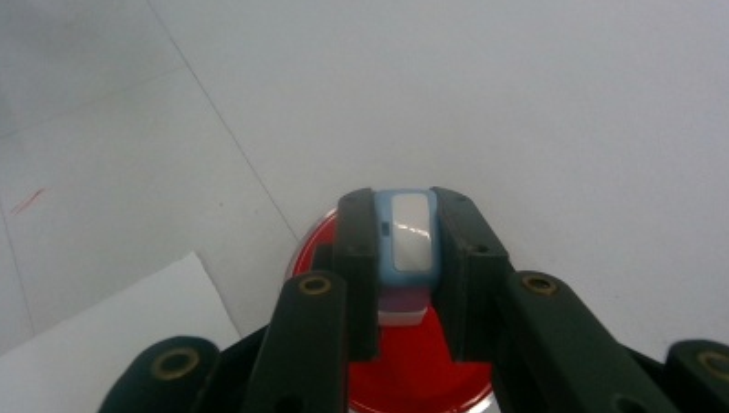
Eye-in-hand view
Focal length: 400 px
Of the pale-blue block at x=410, y=232 and the surface at x=366, y=390, the shallower in depth is the pale-blue block at x=410, y=232.
The distance between the lens and the surface at x=11, y=229 is 15.1 cm.
The real-world distance between the pale-blue block at x=410, y=232 and the surface at x=28, y=75 is approximately 21.0 cm.
Taking depth into account, the surface at x=366, y=390 and the surface at x=496, y=136 are 12.2 cm apart.
The depth of the surface at x=644, y=63 exceeds that of the surface at x=722, y=158 by 2.9 cm.
